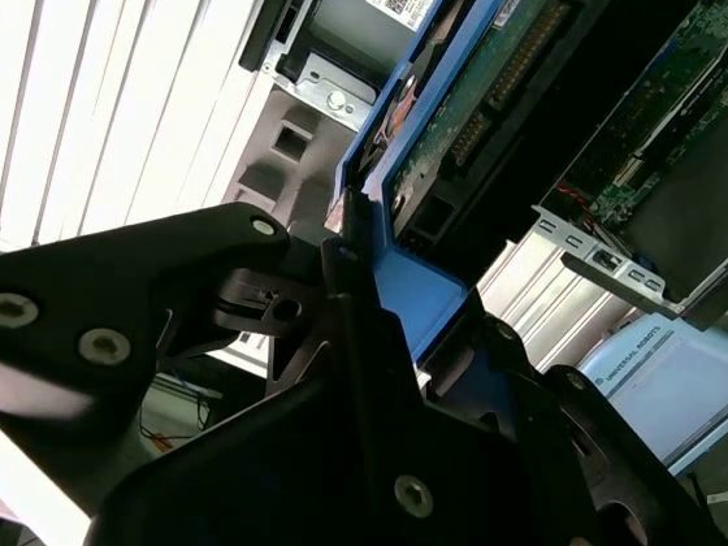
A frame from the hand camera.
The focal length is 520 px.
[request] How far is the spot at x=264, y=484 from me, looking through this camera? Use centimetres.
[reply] 6.5 centimetres or so.
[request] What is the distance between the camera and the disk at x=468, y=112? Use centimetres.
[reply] Somewhere near 12.5 centimetres.
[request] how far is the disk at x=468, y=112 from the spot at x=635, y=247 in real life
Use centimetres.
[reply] Looks like 39.7 centimetres.
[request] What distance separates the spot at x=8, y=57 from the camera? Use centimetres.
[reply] The depth is 44.3 centimetres.
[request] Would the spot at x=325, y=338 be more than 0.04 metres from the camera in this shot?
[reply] Yep
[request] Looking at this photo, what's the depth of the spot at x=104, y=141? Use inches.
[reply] 18.8 inches, roughly.
